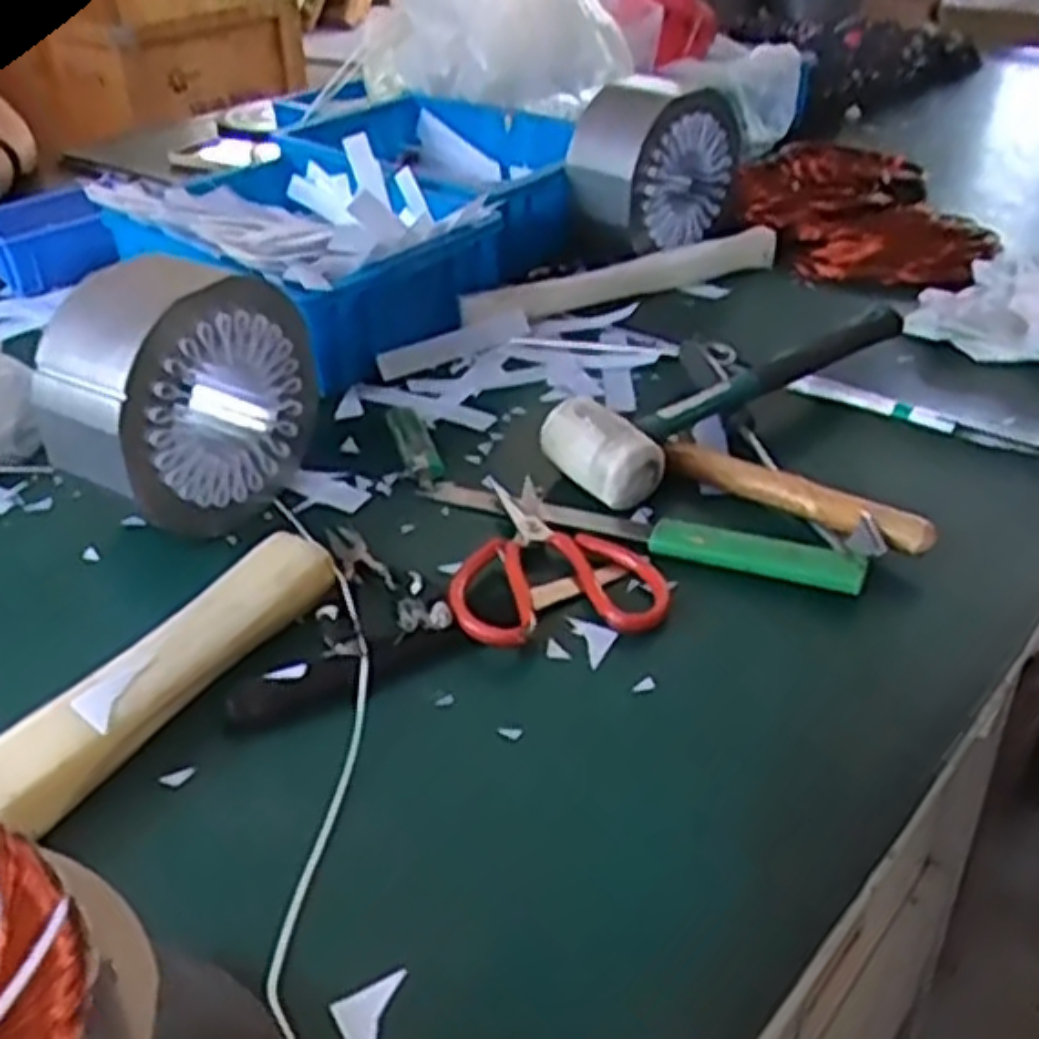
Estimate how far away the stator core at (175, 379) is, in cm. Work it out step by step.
Opposite edges: (32, 396), (318, 396)
Actual size parallel to the image plane ≈ 16.7 cm
Apparent size = 318 - 32 = 286 px
Focal length ≈ 1110 px
Distance = focal length · actual size / apparent size = 1110 · 16.7 / 286 = 64.8 cm
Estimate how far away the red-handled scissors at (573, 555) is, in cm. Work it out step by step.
Opposite edges: (481, 546), (652, 631)
Actual size parallel to the image plane ≈ 10.8 cm
Apparent size = √((652 - 481)² + (631 - 546)²) = 191 px
Distance = focal length · actual size / apparent size = 1110 · 10.8 / 191 = 62.8 cm
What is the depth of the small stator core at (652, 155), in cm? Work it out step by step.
Opposite edges: (652, 77), (652, 252)
Actual size parallel to the image plane ≈ 14.8 cm
Apparent size = 252 - 77 = 175 px
Distance = focal length · actual size / apparent size = 1110 · 14.8 / 175 = 93.9 cm
